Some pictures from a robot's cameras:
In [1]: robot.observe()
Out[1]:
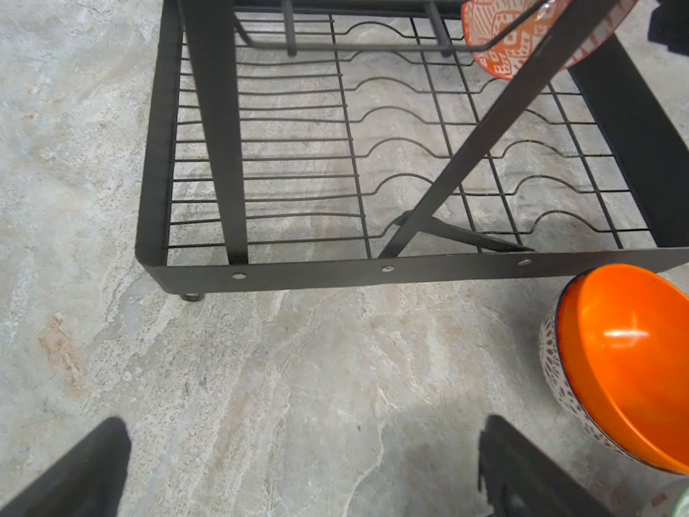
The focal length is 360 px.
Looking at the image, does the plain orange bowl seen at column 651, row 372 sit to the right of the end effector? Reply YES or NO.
YES.

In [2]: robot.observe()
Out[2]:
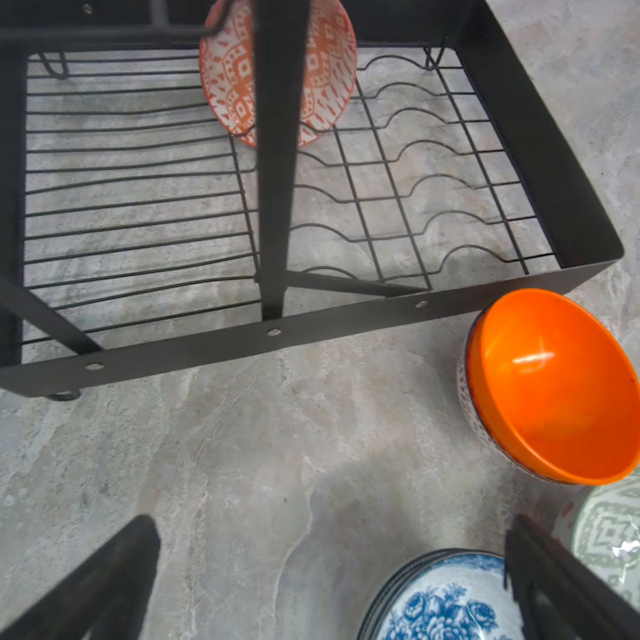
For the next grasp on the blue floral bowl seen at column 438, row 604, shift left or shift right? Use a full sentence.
With respect to the fingers, the blue floral bowl seen at column 438, row 604 is located on the right.

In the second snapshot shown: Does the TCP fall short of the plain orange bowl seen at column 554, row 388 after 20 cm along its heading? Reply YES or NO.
NO.

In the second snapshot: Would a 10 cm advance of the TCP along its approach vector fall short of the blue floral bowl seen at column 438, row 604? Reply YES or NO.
NO.

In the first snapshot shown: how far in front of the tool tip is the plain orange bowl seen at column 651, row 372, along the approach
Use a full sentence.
The remaining forward travel before the fingers are even with the plain orange bowl seen at column 651, row 372 is 11.6 cm.

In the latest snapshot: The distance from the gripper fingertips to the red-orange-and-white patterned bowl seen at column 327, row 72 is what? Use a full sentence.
Distance from the claw tips to the red-orange-and-white patterned bowl seen at column 327, row 72 is estimated at 32.1 cm.

